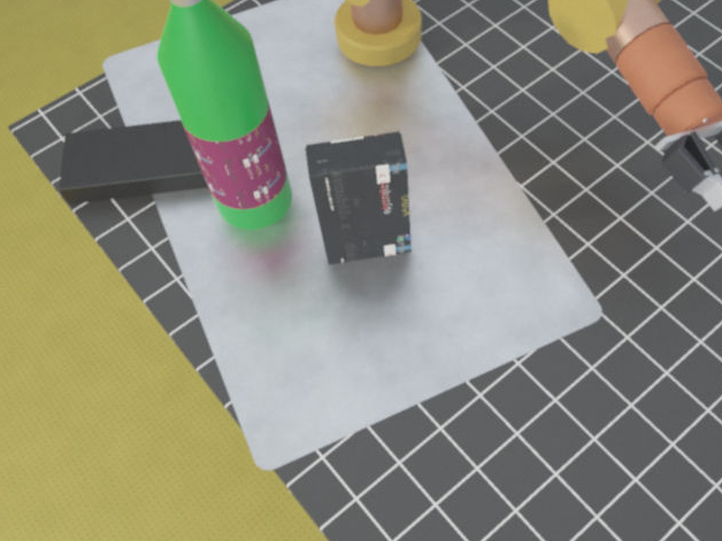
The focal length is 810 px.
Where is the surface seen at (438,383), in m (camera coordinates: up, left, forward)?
(-0.114, -0.079, 0.812)

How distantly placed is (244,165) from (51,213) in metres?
1.09

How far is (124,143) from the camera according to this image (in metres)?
0.97

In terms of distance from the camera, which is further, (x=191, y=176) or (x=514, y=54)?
(x=514, y=54)

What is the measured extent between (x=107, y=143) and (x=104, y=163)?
1.21 inches

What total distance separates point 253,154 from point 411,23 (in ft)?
1.09

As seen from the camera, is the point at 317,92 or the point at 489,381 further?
the point at 317,92

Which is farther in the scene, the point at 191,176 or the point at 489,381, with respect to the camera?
the point at 191,176

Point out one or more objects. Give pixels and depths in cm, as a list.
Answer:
- box (361,196): 79.3 cm
- bottle (224,109): 75.7 cm

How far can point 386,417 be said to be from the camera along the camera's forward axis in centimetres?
79.8

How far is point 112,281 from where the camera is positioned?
166.9cm

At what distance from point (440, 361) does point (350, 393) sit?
9.8 centimetres

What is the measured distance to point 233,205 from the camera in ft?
2.91

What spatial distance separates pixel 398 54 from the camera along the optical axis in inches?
40.34

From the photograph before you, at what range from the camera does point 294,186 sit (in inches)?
37.48

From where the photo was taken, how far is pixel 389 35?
101.8 centimetres

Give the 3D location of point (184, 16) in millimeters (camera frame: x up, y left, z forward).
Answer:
(215, 149, 695)

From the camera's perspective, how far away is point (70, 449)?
1.49 metres
